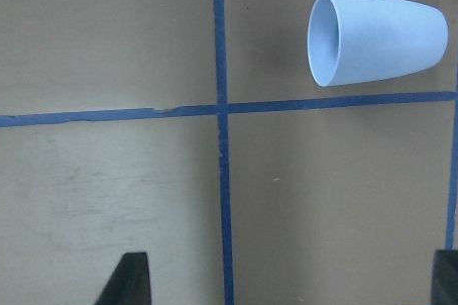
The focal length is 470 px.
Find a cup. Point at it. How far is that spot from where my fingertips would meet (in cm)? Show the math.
Where the fingertips would meet: at (290, 261), depth ≈ 15.9 cm
Cup: at (363, 37), depth ≈ 39.0 cm
Ahead = object depth − fingertip depth = 39.0 − 15.9 = 23.1 cm
Right of the fingertips ≈ 7.7 cm
Down from the fingertips ≈ -12.9 cm
Total distance = √(ahead² + right² + down²) = √(23.1² + 7.7² + (-12.9)²) = 27.6 cm
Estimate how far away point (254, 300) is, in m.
0.466
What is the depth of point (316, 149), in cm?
44.1
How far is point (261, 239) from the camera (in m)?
0.450
